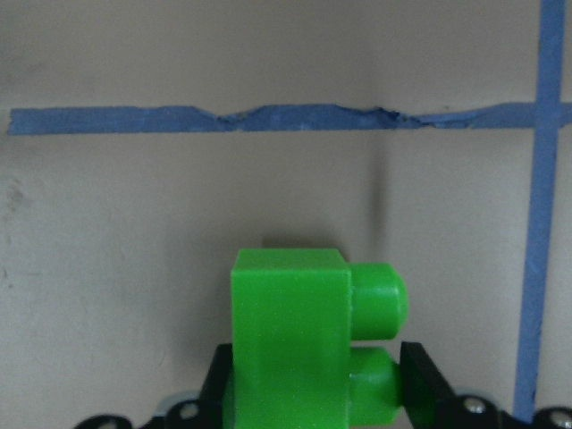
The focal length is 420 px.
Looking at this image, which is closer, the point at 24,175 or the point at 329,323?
the point at 329,323

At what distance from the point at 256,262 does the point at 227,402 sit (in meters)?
0.04

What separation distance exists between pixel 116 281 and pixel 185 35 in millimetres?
103

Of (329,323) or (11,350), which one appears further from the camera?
(11,350)

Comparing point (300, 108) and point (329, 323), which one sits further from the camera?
point (300, 108)

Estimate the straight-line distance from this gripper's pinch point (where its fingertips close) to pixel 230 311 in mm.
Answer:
43

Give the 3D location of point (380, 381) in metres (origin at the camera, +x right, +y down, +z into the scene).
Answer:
(0.032, 0.057, 0.142)

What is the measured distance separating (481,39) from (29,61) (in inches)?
6.95

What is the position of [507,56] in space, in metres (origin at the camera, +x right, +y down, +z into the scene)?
(0.087, -0.063, 0.165)

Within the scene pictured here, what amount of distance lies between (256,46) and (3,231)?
0.13m

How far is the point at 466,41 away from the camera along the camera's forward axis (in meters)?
0.16

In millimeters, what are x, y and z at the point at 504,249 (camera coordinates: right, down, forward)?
(92, 15, 176)

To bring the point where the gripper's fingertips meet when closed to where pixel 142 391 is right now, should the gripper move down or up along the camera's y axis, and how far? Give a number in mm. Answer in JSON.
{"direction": "down", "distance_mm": 19}

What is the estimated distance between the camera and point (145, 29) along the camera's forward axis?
15.9cm

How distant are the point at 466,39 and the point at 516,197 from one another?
6.7 centimetres

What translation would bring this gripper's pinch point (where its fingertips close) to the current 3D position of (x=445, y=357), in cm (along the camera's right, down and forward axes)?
(5.7, 0.5, 2.2)

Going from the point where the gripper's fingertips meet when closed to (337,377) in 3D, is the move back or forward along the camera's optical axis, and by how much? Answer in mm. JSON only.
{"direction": "back", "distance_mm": 26}

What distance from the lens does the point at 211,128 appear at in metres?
0.17

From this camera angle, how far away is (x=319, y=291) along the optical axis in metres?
0.13

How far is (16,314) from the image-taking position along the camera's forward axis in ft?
0.57

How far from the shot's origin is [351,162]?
16.9 centimetres

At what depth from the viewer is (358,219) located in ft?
0.56

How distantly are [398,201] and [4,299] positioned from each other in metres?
0.17

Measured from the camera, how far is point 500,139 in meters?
0.17

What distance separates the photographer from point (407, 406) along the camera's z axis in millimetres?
145
